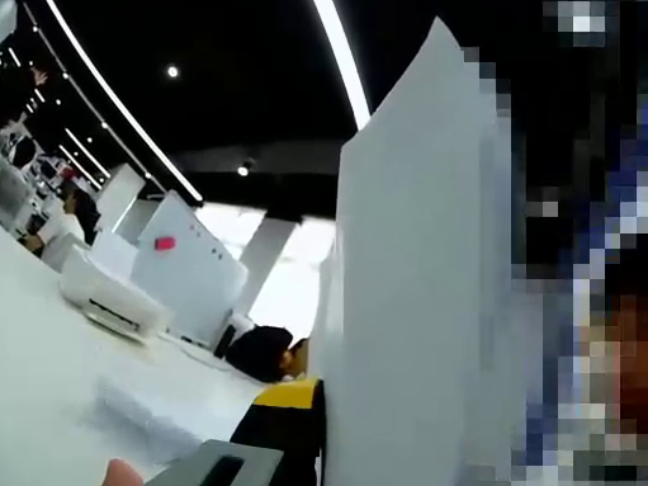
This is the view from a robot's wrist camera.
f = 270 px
Input: Give me the range from the camera to the whiteboard at [189, 267]. Measure in m. Just the number.
Output: 1.31
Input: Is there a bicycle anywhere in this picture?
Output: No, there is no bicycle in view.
Input: Estimate the real-world distance between the whiteboard at [189, 267] and pixel [169, 62]. Measure in m. Just the number.
Output: 2.56
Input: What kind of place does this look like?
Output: It looks like a large indoor office or workspace with a dark ceiling and bright strip lights.
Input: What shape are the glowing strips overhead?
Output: They are long, thin lines, some of them gently curved.
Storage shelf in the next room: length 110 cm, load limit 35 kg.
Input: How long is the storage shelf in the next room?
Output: The storage shelf is 110 cm long.
Input: Is pixel [212, 161] more in the foreground than the white printer at [114, 297]? Reply YES or NO.
Output: NO
